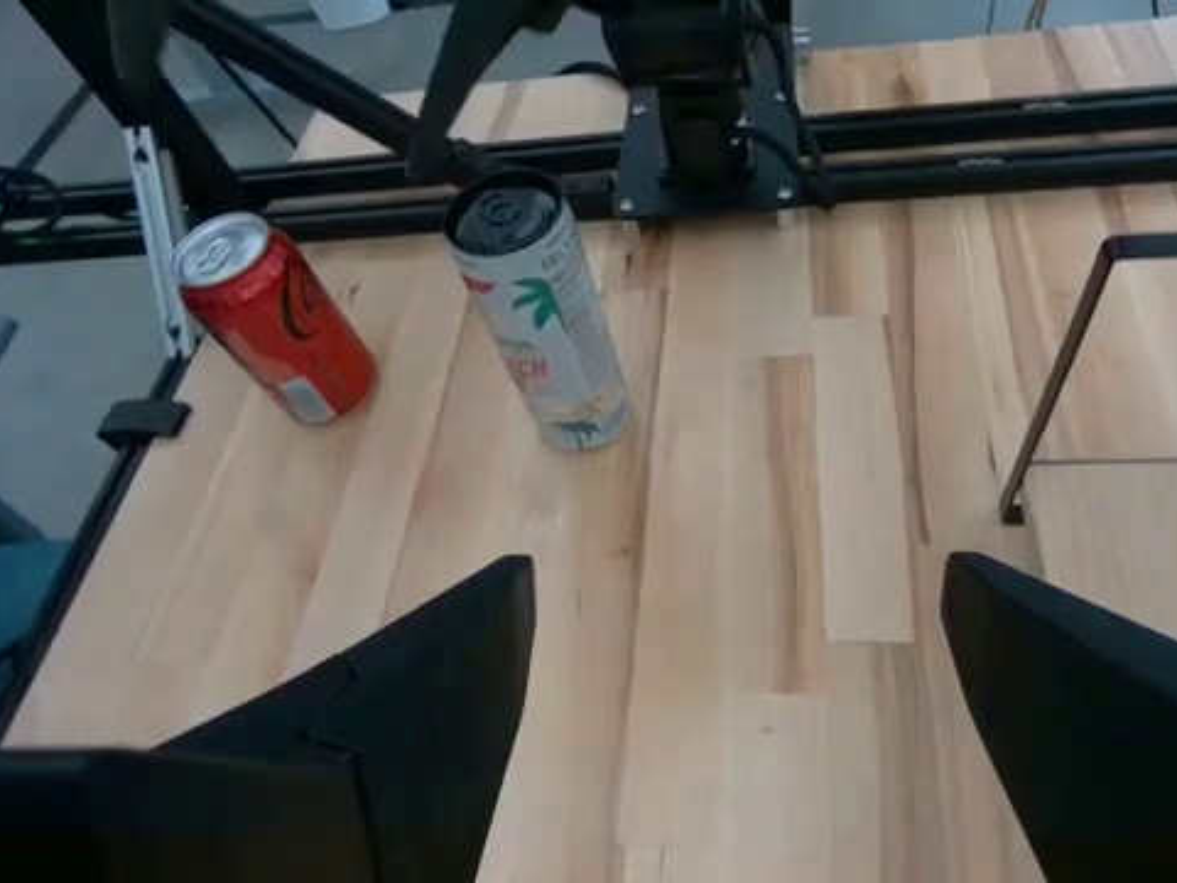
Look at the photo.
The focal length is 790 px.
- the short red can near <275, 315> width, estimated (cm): 6.4
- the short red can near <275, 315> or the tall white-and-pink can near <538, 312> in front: tall white-and-pink can
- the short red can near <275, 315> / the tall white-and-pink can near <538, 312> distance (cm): 17.2
